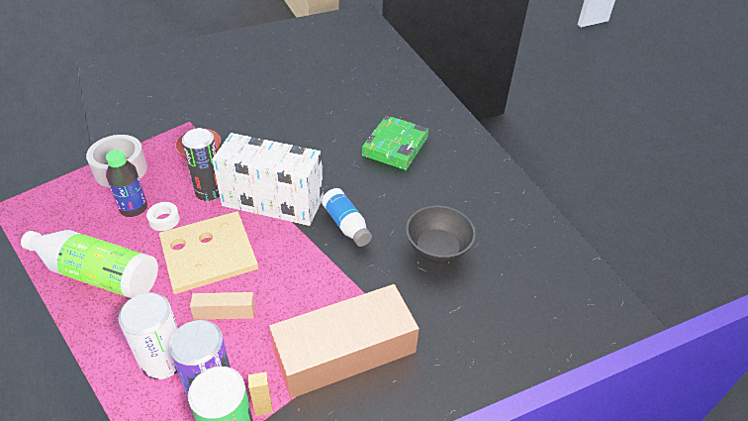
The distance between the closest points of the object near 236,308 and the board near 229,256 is 0.037 metres.
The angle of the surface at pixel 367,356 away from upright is 0 degrees.
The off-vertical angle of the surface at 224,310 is 1 degree.
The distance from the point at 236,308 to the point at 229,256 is 0.119 metres.
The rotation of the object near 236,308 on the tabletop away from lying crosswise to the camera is 3 degrees.
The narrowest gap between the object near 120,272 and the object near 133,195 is 0.090 metres.
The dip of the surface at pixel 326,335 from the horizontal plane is 0 degrees.
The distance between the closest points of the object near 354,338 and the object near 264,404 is 0.025 metres.
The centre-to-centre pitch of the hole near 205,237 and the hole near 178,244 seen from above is 0.046 metres.
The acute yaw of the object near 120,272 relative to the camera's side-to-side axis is 19 degrees.
